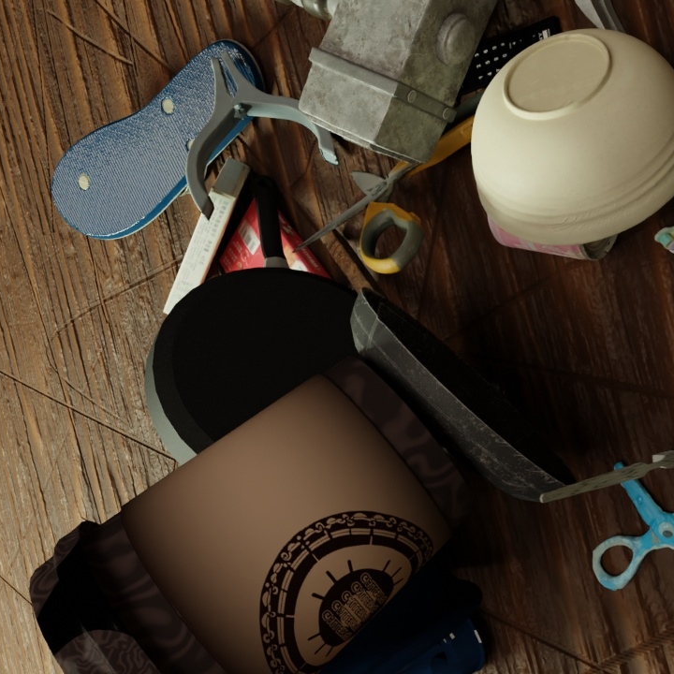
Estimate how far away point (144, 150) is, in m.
0.860
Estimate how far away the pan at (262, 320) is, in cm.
72.3
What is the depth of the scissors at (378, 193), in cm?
65.6
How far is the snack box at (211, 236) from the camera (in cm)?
84.9
